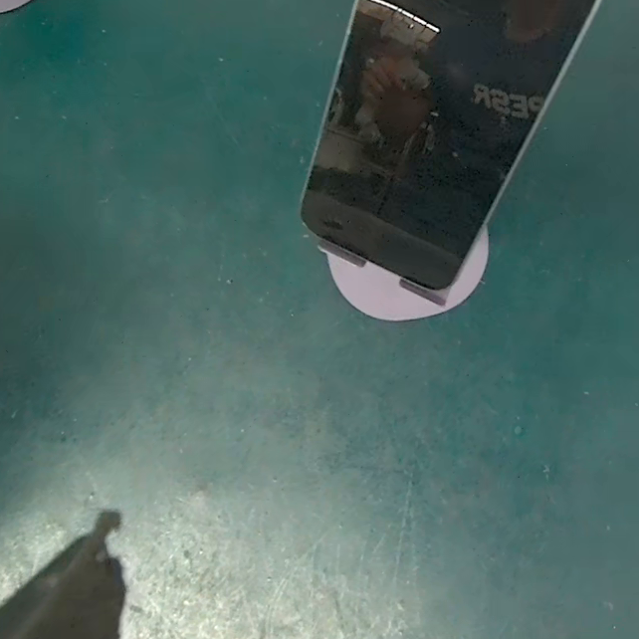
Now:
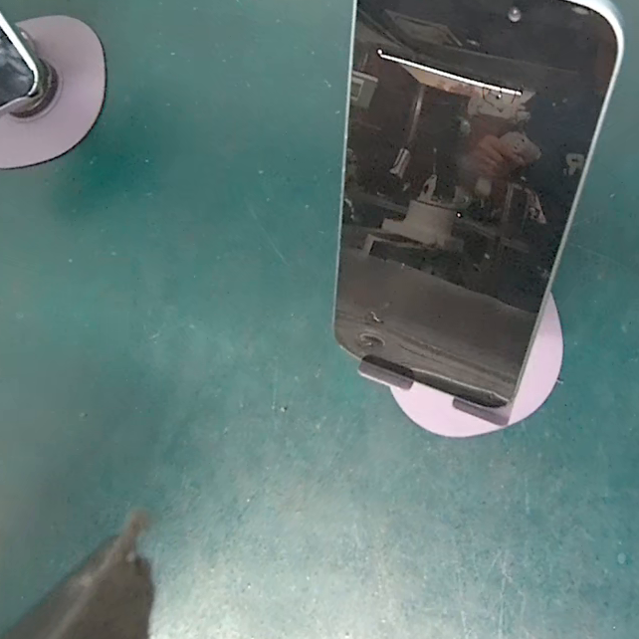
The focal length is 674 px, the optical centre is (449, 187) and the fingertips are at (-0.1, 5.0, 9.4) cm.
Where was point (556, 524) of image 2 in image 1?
[466, 399]
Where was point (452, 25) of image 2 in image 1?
out of view
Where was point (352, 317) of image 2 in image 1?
[321, 202]
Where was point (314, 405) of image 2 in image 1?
[258, 281]
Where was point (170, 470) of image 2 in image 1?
[113, 326]
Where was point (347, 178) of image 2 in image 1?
[339, 74]
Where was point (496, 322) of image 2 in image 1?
[449, 222]
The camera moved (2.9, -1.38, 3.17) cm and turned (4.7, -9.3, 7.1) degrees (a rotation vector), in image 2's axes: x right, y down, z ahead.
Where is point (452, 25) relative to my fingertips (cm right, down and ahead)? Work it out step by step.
Same point in image 1: out of view, so can't triangulate
Depth ≈ 17.2 cm
Right of the camera ≈ 0.1 cm
Down from the camera ≈ -3.9 cm
From the fingertips = (right, down, depth) - fingertips = (0.1, -3.9, 17.2) - (-0.1, 5.0, 9.4) = (0.2, -8.9, 7.8) cm
Between the fingers? no
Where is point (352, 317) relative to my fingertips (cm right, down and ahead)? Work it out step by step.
Same point in image 1: (321, 202)
Lens distortion: small
Without the rotation = (321, 202) rotated by (-4.7, 9.3, -7.1) degrees = (437, 266)
Parallax in x = 437 - 352 = 85 px
Pixels from centre = 437 - 449 = -12 px
Depth = (focal length × move right - pixels from centre × move ahead) / parallax = (674 × 2.9 - (-12) × 3.17) / 85 = (1954.6 - (-38.04)) / 85 = 1992.64 / 85 = 23.4 cm
Right of the camera ≈ -3.4 cm
Down from the camera ≈ 4.2 cm
From the fingertips = (right, down, depth) - fingertips = (-3.4, 4.2, 23.4) - (-0.1, 5.0, 9.4) = (-3.3, -0.8, 14.0) cm
Between the fingers? no
